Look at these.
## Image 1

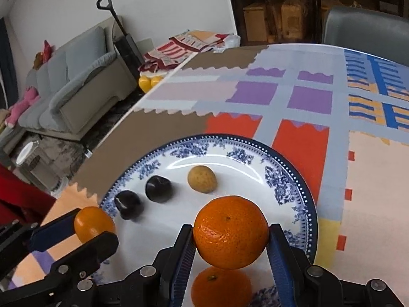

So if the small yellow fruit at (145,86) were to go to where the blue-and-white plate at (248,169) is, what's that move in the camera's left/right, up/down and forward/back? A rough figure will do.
right: 48 centimeters, down: 46 centimeters, back: 85 centimeters

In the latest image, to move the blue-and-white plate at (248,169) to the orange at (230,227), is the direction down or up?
down

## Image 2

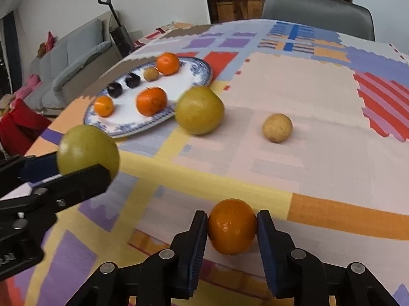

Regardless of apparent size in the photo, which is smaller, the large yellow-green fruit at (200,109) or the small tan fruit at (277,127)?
the small tan fruit

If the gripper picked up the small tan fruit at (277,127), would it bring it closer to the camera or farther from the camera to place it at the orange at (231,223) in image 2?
closer

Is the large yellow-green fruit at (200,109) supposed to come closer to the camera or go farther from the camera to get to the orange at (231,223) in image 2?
closer

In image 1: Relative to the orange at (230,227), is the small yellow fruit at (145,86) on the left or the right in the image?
left

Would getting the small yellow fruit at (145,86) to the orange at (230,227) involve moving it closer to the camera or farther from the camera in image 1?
closer

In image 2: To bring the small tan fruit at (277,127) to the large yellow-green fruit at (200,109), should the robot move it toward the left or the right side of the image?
left

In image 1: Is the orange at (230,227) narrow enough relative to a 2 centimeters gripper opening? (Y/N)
N

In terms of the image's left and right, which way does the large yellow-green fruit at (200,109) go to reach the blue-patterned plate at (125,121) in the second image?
left

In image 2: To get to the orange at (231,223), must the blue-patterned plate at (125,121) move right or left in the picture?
right

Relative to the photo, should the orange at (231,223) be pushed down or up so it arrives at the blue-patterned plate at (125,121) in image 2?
up

